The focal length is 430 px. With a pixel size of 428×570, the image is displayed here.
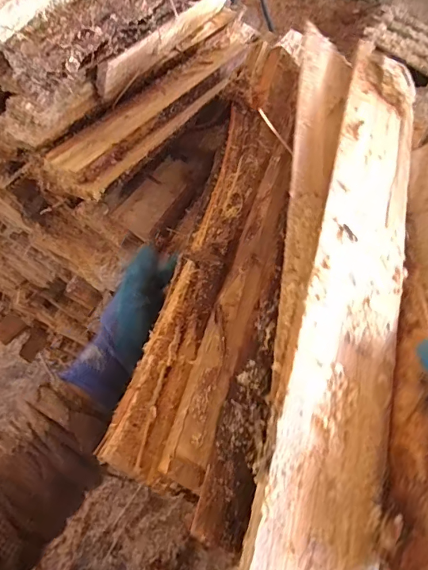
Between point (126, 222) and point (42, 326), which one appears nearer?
point (126, 222)

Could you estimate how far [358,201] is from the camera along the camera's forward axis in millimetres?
391

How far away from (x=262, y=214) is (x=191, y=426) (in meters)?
0.199

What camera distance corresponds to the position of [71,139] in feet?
1.560

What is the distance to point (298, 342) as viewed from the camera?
299 mm

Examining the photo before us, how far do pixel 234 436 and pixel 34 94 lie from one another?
1.358 feet

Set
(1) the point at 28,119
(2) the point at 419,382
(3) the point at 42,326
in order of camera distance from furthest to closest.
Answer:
(3) the point at 42,326
(1) the point at 28,119
(2) the point at 419,382

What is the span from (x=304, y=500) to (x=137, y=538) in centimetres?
114.4

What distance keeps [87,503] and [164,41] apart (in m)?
1.217

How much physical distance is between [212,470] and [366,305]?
17.7 cm

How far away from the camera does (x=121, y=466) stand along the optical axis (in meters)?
0.302

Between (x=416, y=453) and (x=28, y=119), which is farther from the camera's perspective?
(x=28, y=119)

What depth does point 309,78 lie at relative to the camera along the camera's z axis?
458 millimetres

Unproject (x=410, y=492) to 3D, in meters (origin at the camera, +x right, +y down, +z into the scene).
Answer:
(0.124, 0.131, 0.269)

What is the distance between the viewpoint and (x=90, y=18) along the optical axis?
447 millimetres

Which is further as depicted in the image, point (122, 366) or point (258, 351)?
point (122, 366)

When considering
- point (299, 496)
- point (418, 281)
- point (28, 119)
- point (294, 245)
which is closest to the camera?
point (299, 496)

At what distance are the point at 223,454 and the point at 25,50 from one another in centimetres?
41.7

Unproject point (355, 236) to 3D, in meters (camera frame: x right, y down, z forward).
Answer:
(0.122, -0.041, 0.369)

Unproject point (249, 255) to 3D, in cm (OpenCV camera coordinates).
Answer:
(3.0, -2.5, 36.3)

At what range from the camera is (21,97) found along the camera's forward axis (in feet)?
1.519

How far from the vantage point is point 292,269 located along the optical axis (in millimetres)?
345

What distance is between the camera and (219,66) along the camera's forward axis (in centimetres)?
58.8
